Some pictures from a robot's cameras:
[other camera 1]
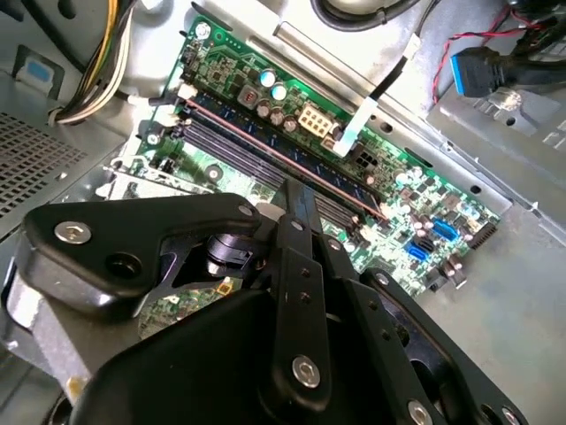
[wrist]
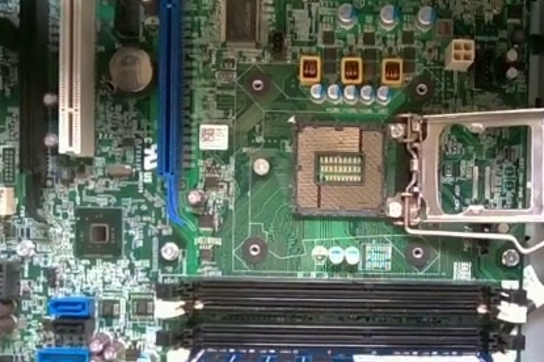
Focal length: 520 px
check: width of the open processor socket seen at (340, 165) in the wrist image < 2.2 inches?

yes

